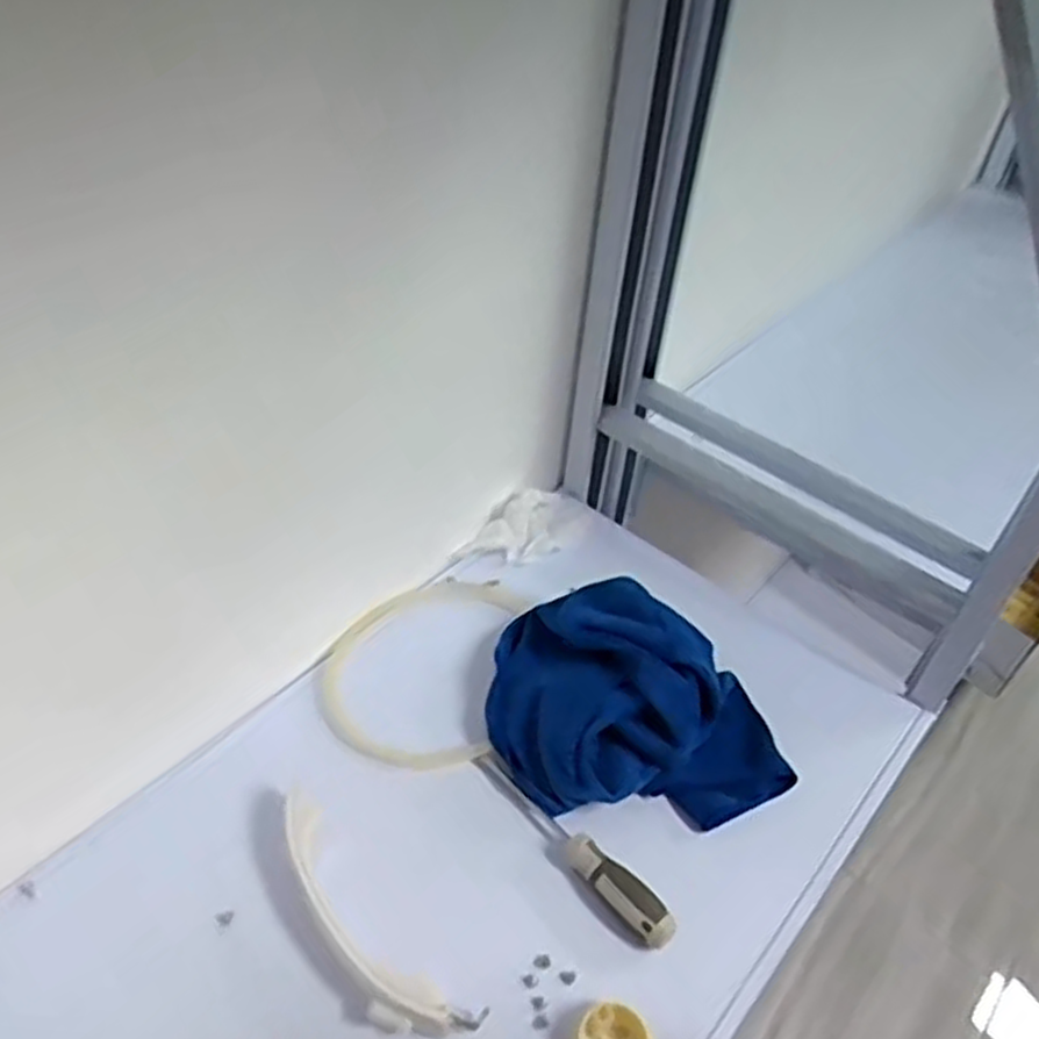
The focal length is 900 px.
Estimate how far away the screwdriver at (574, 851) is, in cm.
63.3
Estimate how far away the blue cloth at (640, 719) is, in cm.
68.9
